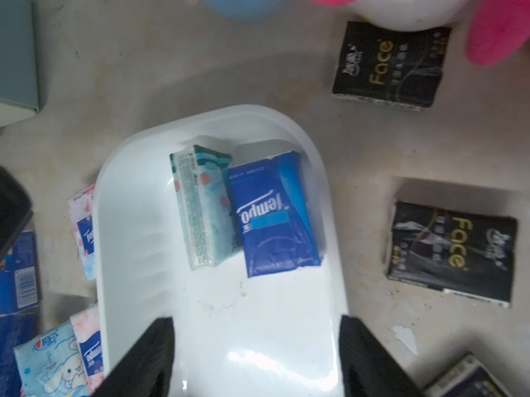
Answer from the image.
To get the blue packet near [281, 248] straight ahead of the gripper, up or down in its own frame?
In the end effector's frame, pointing straight at the blue packet near [281, 248] requires the gripper to move down.
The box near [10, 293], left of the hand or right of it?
Easy: left.
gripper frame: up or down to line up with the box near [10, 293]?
In gripper coordinates, the vertical direction toward the box near [10, 293] is down.
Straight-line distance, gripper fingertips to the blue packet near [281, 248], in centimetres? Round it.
Estimated at 8 centimetres.
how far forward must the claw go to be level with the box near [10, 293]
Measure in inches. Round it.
Still 5 inches.
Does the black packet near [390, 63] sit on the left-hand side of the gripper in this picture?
nope
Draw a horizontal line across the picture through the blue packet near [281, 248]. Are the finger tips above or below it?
In the picture, the finger tips are below the blue packet near [281, 248].
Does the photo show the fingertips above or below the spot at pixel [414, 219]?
The fingertips appear below the spot at pixel [414, 219] in the photo.
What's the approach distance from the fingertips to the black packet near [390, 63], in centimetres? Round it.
12 centimetres in the pointing direction.
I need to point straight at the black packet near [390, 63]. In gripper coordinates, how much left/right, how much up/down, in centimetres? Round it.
You'd move 9 centimetres to the right and 7 centimetres up.
